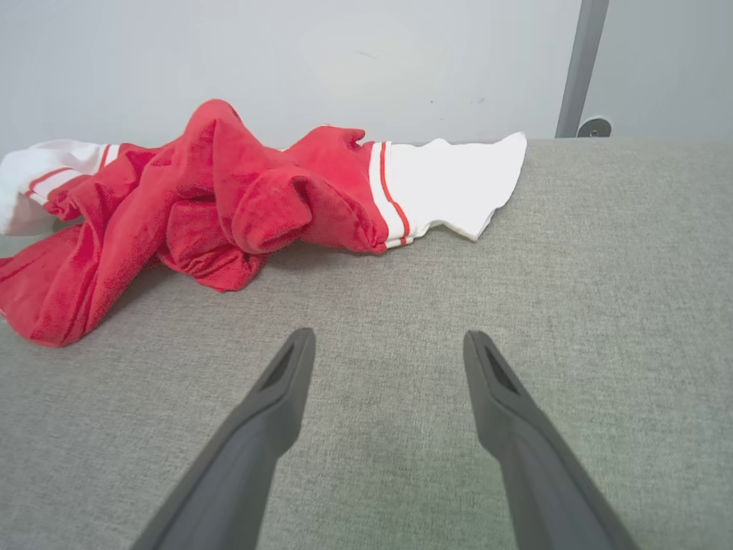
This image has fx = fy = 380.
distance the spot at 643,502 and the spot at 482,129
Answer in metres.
0.464 m
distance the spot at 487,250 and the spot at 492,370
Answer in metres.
0.145 m
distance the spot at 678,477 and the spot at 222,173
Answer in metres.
0.230 m
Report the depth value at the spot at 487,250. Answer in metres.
0.223 m
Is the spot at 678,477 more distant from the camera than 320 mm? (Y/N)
N
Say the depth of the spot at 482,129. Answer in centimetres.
49.9 cm
